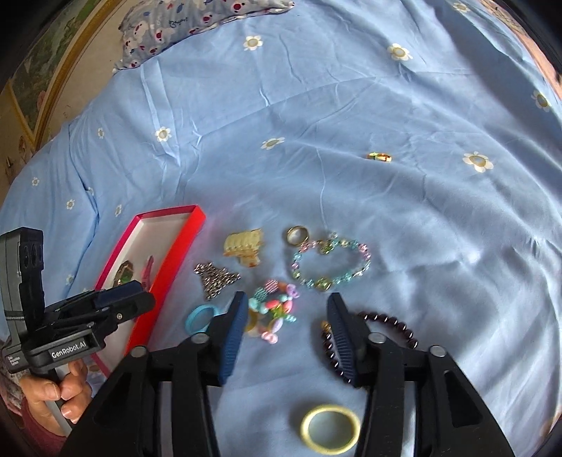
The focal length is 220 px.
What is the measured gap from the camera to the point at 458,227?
0.145 metres

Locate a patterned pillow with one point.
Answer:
(197, 21)

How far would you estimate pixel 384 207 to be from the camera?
0.190 meters

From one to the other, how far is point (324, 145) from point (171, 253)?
0.268 metres

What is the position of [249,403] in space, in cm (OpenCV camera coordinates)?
(-2.7, 12.1, 12.7)

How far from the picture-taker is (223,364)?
2.69 inches

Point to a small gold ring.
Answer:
(298,234)

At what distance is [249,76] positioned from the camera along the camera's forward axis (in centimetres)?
38.2

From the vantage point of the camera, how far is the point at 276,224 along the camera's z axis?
0.792 ft

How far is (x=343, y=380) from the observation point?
0.120 metres

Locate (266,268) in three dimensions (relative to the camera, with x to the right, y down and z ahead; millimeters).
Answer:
(-19, 27, 213)

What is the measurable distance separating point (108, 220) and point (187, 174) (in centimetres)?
43.7

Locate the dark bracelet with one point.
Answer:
(387,320)

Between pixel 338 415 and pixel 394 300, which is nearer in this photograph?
pixel 338 415

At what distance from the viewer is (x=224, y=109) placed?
1.390 ft

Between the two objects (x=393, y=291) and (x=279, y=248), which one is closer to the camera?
(x=393, y=291)

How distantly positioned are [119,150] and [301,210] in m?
0.664

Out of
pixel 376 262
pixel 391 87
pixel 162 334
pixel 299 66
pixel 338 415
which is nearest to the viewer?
pixel 338 415

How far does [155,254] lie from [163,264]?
93 mm

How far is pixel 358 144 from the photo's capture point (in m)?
0.275
